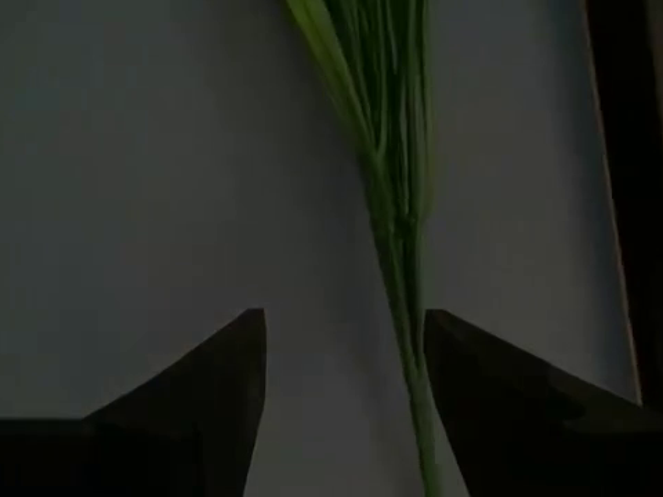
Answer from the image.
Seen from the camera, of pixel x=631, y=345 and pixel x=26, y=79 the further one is pixel x=631, y=345.
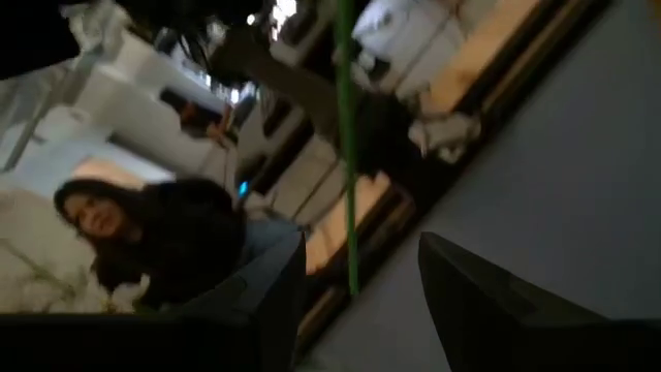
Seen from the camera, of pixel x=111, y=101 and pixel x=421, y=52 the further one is pixel x=111, y=101.
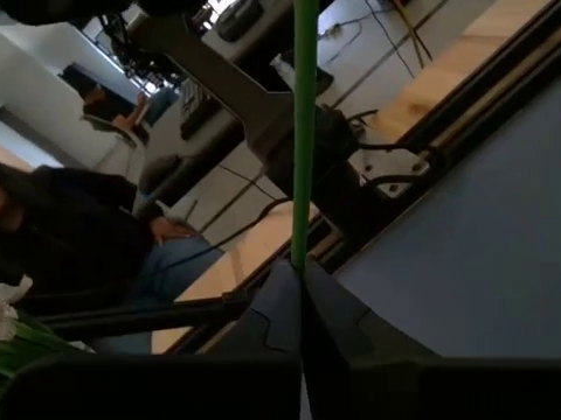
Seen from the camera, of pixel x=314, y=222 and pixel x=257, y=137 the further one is pixel x=314, y=222.
